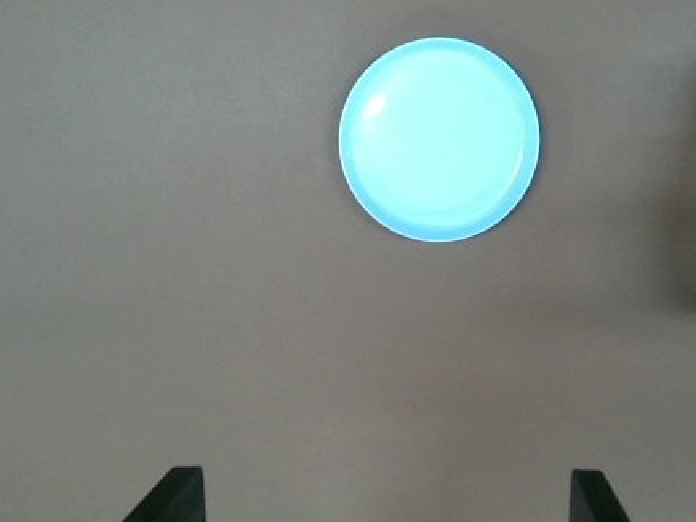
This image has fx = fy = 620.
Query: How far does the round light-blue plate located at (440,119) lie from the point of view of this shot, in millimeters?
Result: ~579 millimeters
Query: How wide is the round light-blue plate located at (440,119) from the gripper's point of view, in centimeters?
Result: ~18.4 centimeters
